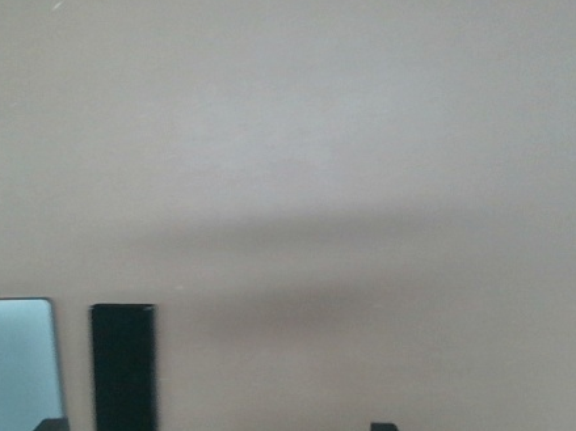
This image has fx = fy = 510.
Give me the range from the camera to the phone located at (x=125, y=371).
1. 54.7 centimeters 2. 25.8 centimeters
1. 54.7 centimeters

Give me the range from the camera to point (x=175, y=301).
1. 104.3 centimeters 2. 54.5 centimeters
2. 54.5 centimeters

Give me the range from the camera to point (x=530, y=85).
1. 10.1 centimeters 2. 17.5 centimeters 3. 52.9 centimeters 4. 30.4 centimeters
3. 52.9 centimeters

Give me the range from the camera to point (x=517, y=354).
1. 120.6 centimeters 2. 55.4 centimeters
2. 55.4 centimeters

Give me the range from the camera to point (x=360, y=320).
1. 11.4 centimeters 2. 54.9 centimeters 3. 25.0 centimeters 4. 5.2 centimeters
2. 54.9 centimeters

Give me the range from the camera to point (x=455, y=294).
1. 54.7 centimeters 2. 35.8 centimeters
1. 54.7 centimeters

